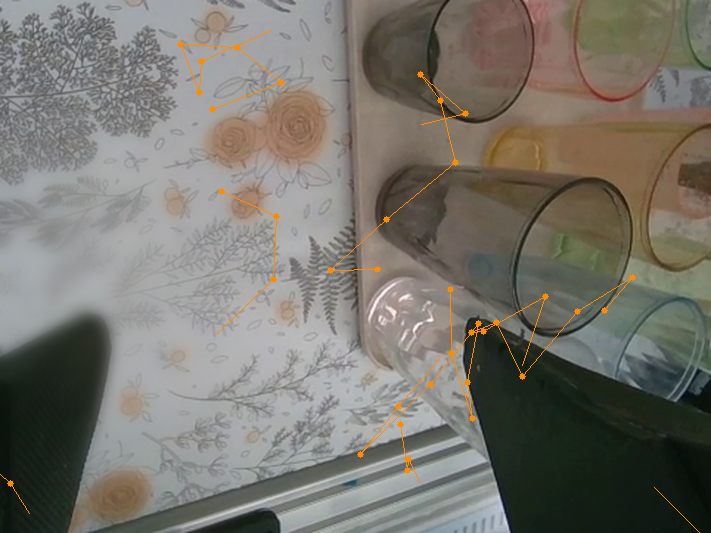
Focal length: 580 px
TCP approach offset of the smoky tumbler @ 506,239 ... 103 mm
